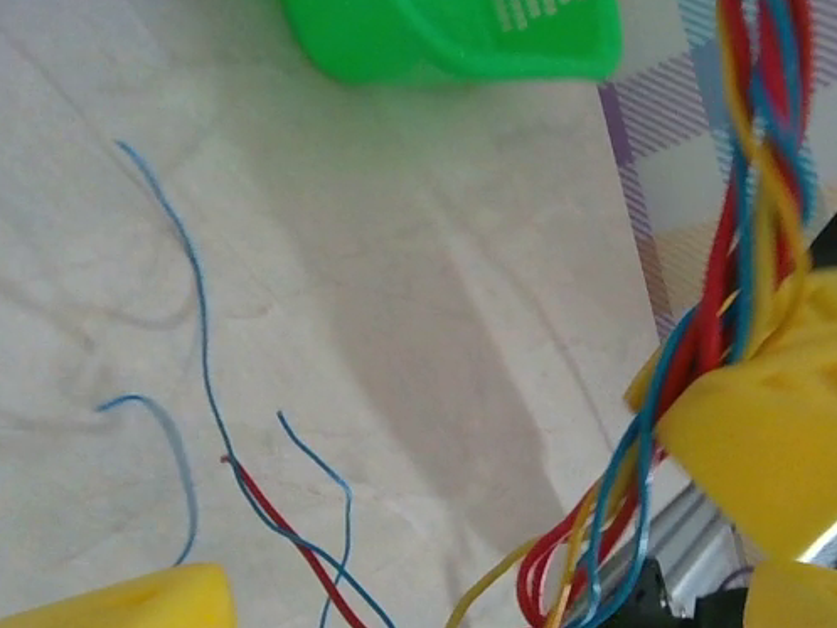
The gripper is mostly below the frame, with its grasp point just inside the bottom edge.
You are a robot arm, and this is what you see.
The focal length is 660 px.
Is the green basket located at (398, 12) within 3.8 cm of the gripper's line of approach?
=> no
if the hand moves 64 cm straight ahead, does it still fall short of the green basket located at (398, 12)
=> no
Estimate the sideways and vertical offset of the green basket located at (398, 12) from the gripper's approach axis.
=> 3.8 cm left; 7.8 cm up
